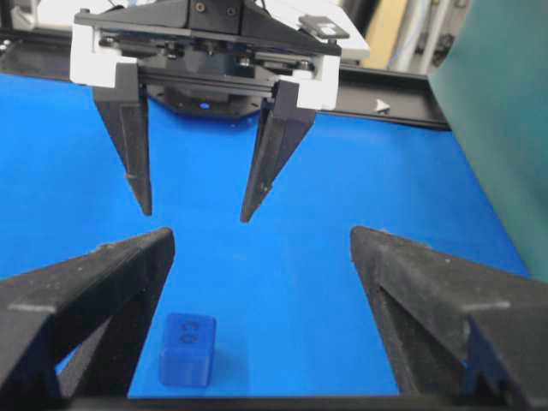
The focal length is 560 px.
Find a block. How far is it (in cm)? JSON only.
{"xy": [187, 348], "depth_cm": 39.5}
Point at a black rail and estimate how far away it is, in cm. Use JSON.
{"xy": [402, 85], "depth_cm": 94.4}
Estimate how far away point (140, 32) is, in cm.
24.4
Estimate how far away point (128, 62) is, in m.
0.247
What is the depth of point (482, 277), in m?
0.101
